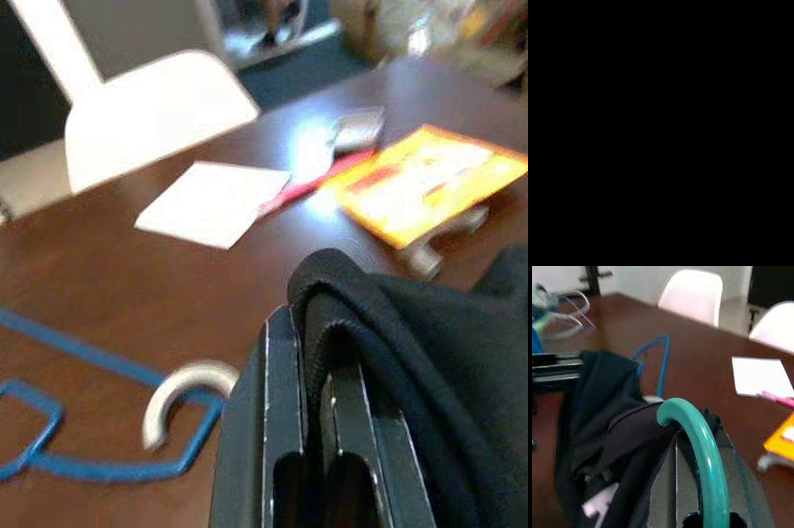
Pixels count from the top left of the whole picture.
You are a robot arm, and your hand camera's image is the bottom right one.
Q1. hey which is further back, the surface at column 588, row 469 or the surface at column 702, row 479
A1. surface at column 588, row 469

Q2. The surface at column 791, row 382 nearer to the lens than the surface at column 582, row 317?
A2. Yes.

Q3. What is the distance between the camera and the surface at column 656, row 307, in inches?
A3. 34

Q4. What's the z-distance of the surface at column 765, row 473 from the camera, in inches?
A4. 13

